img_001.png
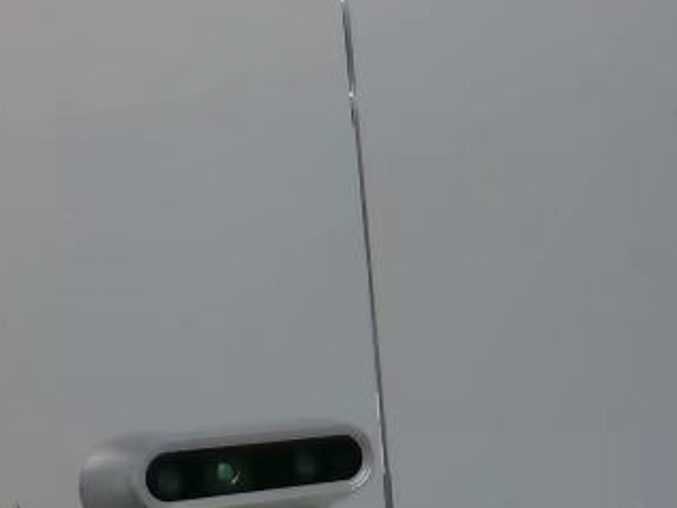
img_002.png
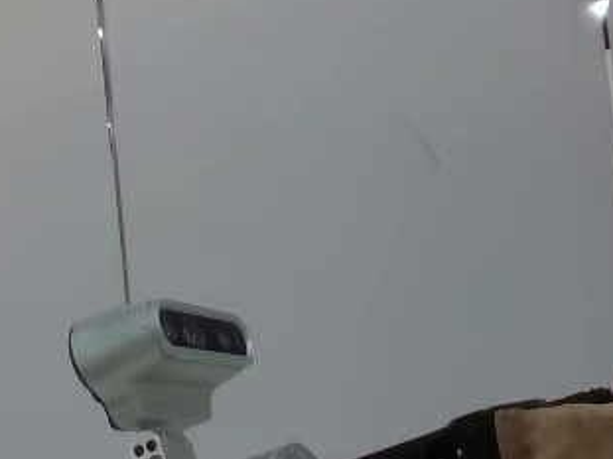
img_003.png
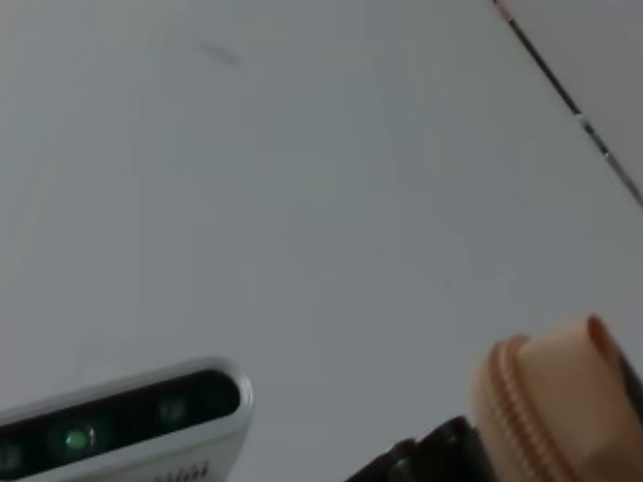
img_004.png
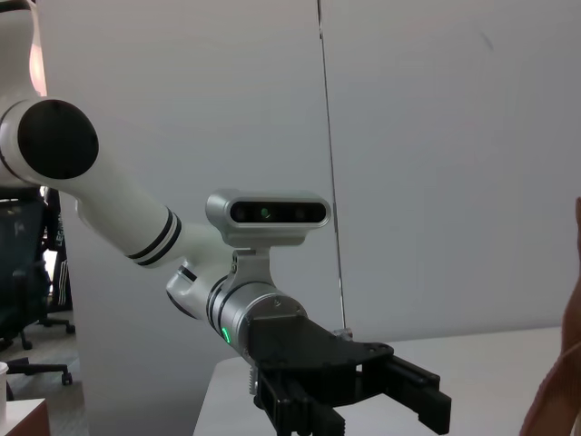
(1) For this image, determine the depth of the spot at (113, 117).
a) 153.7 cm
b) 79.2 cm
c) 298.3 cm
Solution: b) 79.2 cm
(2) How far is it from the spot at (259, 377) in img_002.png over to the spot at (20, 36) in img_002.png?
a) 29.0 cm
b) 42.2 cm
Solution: a) 29.0 cm
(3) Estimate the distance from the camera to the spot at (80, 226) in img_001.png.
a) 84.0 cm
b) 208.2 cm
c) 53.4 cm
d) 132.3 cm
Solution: a) 84.0 cm
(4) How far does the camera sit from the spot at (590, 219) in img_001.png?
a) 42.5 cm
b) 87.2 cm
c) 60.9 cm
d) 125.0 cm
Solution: b) 87.2 cm
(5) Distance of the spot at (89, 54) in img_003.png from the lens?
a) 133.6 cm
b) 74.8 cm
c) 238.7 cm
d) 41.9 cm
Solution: b) 74.8 cm
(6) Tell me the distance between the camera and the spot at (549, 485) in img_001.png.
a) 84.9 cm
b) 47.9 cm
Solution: a) 84.9 cm
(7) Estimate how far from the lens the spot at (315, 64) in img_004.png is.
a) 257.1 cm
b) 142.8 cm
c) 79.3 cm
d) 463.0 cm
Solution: c) 79.3 cm
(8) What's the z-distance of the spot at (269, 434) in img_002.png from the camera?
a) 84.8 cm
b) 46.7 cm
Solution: a) 84.8 cm
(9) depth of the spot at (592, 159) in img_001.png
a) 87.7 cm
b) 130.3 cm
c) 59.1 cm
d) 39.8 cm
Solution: a) 87.7 cm
